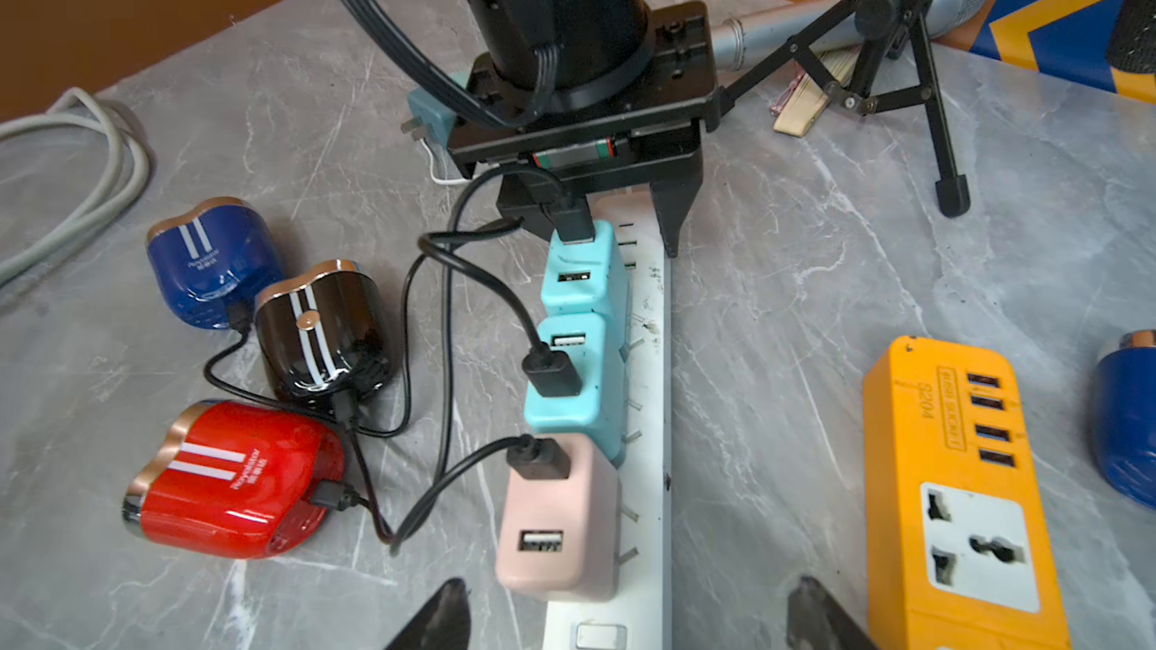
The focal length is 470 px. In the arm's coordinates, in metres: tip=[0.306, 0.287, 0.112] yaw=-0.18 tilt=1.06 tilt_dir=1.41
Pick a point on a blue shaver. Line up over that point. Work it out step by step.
Blue shaver: pixel (211, 249)
Going straight down, the gripper lands at: (641, 629)
Offset right in the image ≈ -0.226 m
Offset up in the image ≈ 0.161 m
Image right, in the arm's axes = (cos(yaw), sin(yaw)) = (cos(-0.18), sin(-0.18)) = (0.984, -0.179)
Image up, in the arm's axes = (-sin(yaw), cos(yaw)) = (0.179, 0.984)
Move = offset right × image right + offset up × image up = -0.226 × (0.984, -0.179) + 0.161 × (0.179, 0.984) = (-0.194, 0.199) m
Target = tip + move = (0.306, 0.287) + (-0.194, 0.199) = (0.112, 0.486) m
Distance to move = √((-0.194)² + 0.199²) = 0.278 m
Lined up already (within 0.02 m)? 0.278 ≥ 0.02, so no
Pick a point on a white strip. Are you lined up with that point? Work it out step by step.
White strip: pixel (188, 446)
Going straight down, the gripper lands at: (641, 629)
Offset right in the image ≈ -0.175 m
Offset up in the image ≈ 0.056 m
Image right, in the arm's axes = (cos(yaw), sin(yaw)) = (cos(-0.18), sin(-0.18)) = (0.984, -0.179)
Image up, in the arm's axes = (-sin(yaw), cos(yaw)) = (0.179, 0.984)
Move = offset right × image right + offset up × image up = -0.175 × (0.984, -0.179) + 0.056 × (0.179, 0.984) = (-0.162, 0.086) m
Target = tip + move = (0.306, 0.287) + (-0.162, 0.086) = (0.144, 0.373) m
Distance to move = √((-0.162)² + 0.086²) = 0.183 m
Lined up (within 0.02 m)? 0.183 ≥ 0.02, so no
